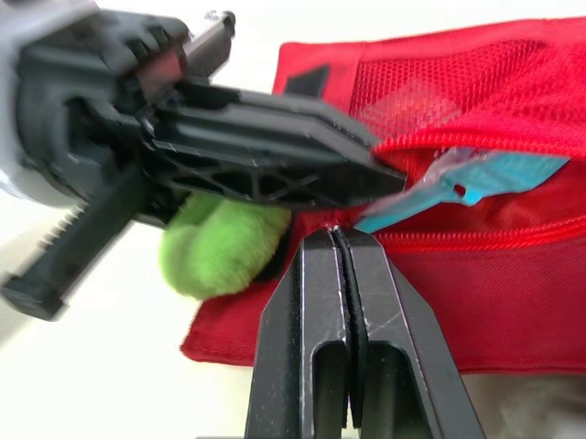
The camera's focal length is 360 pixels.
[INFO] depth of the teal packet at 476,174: 93 millimeters
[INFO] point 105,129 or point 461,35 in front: point 105,129
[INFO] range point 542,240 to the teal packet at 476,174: 26 millimeters
